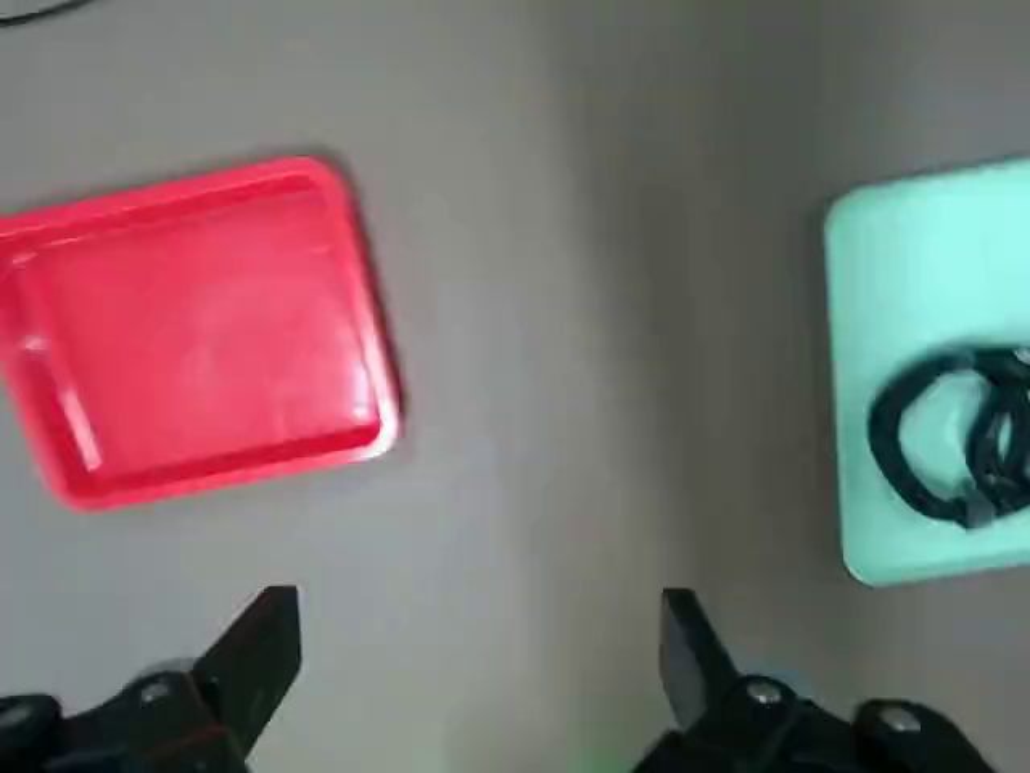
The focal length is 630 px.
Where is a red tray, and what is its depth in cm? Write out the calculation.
Location: (195, 345)
Edges: (160, 186), (222, 485)
Apparent span = sqrt((222 - 160)**2 + (485 - 186)**2) = 305 px
Actual span ~ 26.5 cm
Distance = focal length * actual span / apparent span = 630 * 26.5 / 305 = 54.7 cm
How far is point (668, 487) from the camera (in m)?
0.60
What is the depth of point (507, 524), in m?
0.61
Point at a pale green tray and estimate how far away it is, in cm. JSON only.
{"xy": [927, 253], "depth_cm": 55.1}
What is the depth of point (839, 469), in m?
0.59
